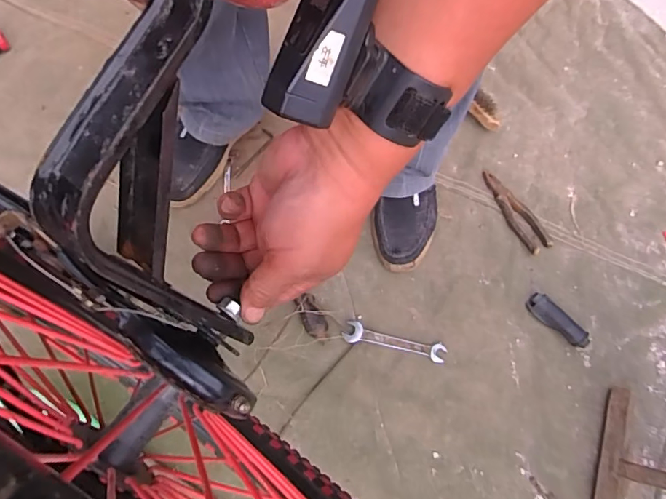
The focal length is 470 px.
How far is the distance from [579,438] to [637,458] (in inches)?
3.34

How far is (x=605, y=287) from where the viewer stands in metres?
0.757

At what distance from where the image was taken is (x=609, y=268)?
76.7 centimetres

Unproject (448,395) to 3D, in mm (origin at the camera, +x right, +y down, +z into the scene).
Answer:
(168, 212, 684)

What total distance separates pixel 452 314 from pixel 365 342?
0.465ft

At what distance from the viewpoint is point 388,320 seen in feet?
2.404

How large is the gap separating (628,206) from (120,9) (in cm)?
103.9

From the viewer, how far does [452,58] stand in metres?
0.233

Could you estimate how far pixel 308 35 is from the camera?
22.0 centimetres

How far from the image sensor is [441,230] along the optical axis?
2.581ft

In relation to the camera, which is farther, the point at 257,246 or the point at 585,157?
the point at 585,157

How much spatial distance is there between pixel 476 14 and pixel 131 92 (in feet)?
0.519

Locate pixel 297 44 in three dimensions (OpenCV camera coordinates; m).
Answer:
(-0.017, -0.097, 0.223)

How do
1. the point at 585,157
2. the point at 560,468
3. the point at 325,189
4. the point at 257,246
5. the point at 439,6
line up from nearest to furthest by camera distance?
the point at 439,6 → the point at 325,189 → the point at 257,246 → the point at 560,468 → the point at 585,157

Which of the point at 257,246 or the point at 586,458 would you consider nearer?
the point at 257,246

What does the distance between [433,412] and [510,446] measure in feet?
0.372

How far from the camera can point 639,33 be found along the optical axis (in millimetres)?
958

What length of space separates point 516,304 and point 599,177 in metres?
0.297

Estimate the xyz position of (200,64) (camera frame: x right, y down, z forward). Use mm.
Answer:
(-188, -263, 676)

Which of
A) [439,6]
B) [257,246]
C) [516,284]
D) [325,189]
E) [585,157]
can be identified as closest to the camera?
[439,6]

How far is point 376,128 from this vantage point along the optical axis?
25.1 cm

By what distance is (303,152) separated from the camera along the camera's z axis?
0.277 meters
